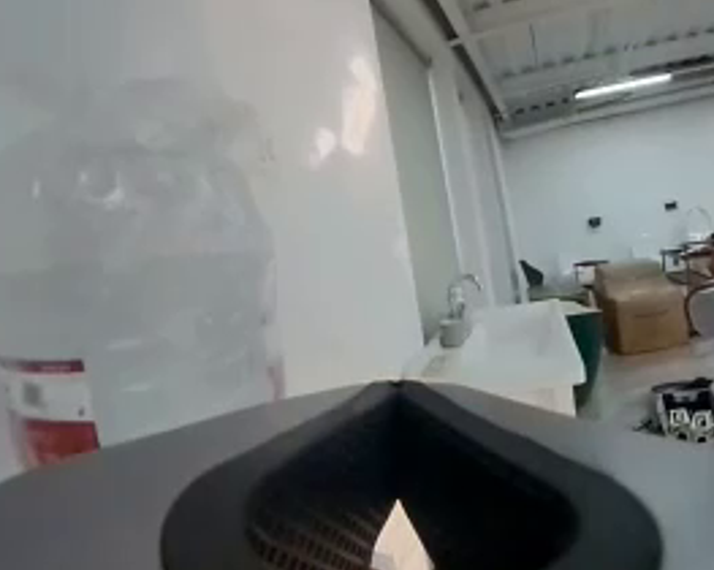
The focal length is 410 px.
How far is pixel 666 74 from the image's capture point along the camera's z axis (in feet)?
11.152

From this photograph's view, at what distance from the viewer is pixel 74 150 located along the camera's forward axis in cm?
25.7

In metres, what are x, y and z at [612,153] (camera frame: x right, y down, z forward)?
(3.025, -1.443, 4.133)

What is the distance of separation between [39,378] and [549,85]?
4.690 m

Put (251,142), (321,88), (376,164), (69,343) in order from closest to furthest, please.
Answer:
(69,343), (251,142), (321,88), (376,164)

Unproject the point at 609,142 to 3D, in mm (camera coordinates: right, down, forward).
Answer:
(3005, -1578, 4125)

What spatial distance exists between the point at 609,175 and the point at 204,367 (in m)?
5.110

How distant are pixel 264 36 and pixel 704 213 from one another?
527.1 cm

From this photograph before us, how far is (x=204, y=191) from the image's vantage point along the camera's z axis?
0.326 metres

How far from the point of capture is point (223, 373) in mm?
323

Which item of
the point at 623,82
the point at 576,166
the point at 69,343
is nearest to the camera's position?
the point at 69,343

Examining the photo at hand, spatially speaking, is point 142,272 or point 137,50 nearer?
point 142,272

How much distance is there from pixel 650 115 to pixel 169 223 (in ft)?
17.956

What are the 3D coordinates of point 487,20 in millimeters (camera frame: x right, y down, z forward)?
(1012, -2022, 2630)

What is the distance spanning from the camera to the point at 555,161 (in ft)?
14.343

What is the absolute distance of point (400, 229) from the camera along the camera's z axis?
1.409 meters

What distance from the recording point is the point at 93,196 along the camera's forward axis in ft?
0.854

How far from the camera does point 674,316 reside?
283.6 cm

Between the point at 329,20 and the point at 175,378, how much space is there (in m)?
1.142

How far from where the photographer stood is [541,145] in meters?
4.381

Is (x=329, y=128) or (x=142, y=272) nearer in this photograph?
(x=142, y=272)

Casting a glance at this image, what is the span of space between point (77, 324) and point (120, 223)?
0.075 m

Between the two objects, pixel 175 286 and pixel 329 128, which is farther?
pixel 329 128
